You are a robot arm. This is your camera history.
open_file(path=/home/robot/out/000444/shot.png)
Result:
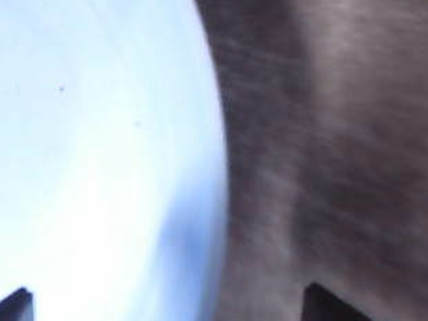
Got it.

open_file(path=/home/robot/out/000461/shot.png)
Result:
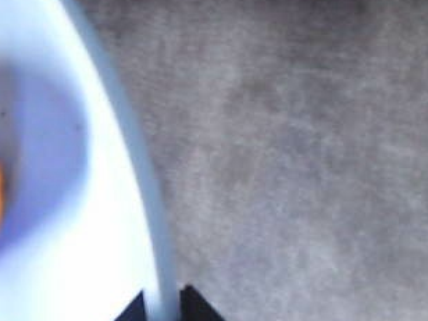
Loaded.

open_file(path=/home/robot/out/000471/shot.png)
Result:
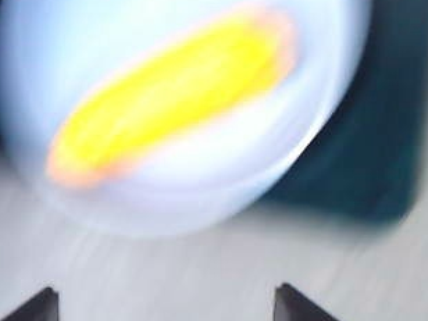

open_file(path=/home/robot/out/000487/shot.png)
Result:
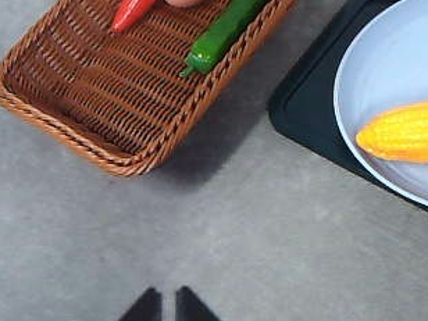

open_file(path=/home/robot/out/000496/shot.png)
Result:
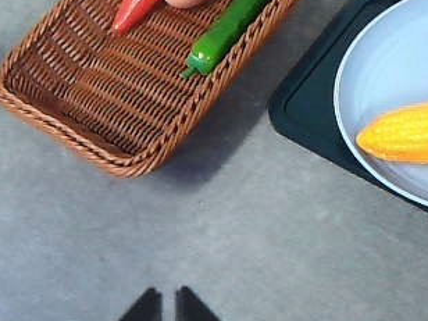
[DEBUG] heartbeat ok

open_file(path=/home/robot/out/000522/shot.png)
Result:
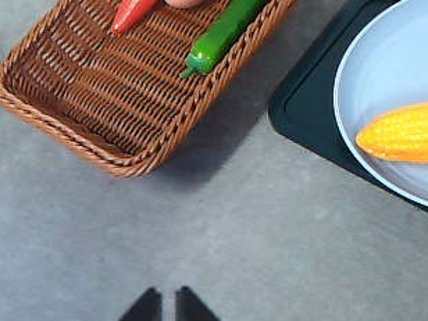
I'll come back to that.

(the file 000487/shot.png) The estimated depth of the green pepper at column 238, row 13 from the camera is 52.4 centimeters.
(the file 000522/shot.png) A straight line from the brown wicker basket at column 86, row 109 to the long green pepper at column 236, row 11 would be 15.6 centimeters long.
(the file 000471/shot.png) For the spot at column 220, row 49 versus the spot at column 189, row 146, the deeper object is the spot at column 189, row 146.
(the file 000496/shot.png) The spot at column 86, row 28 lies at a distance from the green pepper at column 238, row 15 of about 14.6 centimeters.
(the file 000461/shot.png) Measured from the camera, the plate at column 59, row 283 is 13.5 centimeters away.
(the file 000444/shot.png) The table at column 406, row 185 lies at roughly 12.8 centimeters from the camera.
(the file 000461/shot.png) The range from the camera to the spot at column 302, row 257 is 20.3 centimeters.
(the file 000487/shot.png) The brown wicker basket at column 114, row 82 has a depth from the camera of 55.6 centimeters.
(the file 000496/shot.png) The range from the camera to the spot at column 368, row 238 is 44.4 centimeters.
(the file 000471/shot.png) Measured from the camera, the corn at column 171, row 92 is 28.2 centimeters away.
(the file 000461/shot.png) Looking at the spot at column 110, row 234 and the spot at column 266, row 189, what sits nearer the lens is the spot at column 110, row 234.
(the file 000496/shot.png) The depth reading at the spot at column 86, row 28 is 57.1 centimeters.
